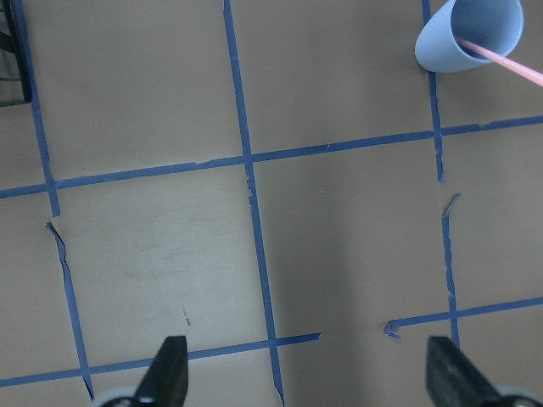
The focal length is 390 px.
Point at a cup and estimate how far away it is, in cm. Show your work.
Position in the image: (450, 51)
Endpoints: (418, 36), (521, 36)
Apparent size = 521 - 418 = 103 px
Physical size ≈ 10.5 cm
Distance from the camera = focal length * physical size / apparent size = 390 * 10.5 / 103 = 39.8 cm
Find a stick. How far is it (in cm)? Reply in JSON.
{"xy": [509, 64], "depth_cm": 37.4}
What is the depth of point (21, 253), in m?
0.484
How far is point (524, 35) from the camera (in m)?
0.495
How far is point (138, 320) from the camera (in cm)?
50.1
